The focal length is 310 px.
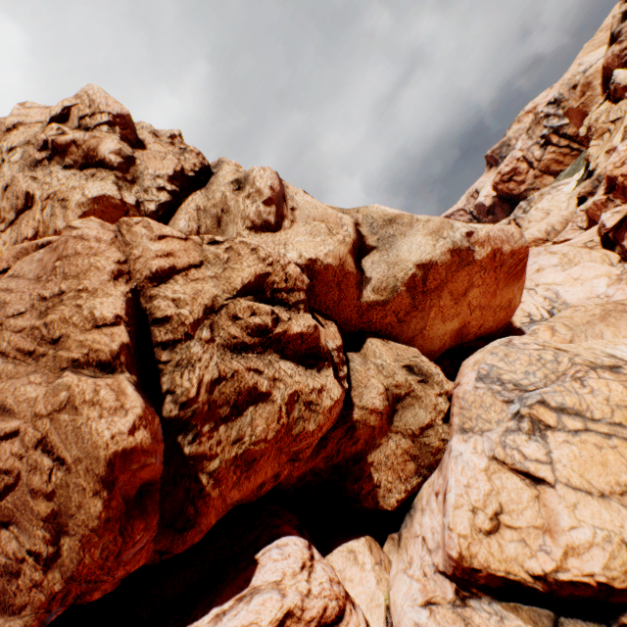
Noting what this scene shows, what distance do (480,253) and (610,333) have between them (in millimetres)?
5945

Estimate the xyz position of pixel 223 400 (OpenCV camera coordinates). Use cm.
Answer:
(-221, 214, 774)

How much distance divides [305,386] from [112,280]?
17.5 feet

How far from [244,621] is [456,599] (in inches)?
196

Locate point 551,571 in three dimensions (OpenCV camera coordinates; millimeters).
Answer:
(4787, 5201, 6316)

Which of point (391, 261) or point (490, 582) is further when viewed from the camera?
point (391, 261)

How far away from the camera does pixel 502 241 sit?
427 inches

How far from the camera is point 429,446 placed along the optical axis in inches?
415

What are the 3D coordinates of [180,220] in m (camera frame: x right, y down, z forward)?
(-5.20, -3.63, 12.29)

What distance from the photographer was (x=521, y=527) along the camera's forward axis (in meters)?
6.96

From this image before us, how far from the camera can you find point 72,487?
5.67m

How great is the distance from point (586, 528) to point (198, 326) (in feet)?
30.8

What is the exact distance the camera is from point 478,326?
1240cm

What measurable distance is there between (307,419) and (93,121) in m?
15.5

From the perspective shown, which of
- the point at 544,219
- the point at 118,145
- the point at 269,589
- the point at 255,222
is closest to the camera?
the point at 269,589

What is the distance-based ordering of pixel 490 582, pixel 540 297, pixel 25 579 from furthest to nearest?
pixel 540 297 → pixel 490 582 → pixel 25 579

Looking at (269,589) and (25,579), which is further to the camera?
(269,589)

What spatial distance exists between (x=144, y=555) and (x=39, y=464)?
3128 mm

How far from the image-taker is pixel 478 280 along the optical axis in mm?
11070

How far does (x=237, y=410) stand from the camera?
7.87m

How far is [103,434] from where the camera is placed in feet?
17.6

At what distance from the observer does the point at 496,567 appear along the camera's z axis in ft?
22.2

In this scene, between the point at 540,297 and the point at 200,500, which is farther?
the point at 540,297
